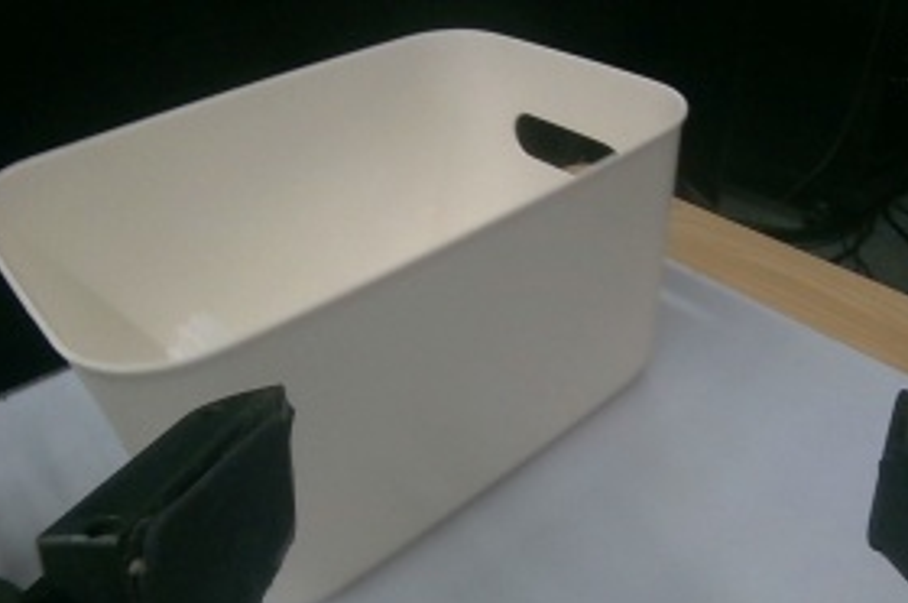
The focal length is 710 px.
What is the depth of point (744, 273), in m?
0.491
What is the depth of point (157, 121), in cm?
31.5
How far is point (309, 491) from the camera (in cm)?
24.5
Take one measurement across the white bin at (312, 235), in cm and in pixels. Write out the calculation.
Real size ≈ 22.2 cm
Edges: (269, 81), (527, 455)
Size in the image = √((527 − 269)² + (455 − 81)²) = 454 px
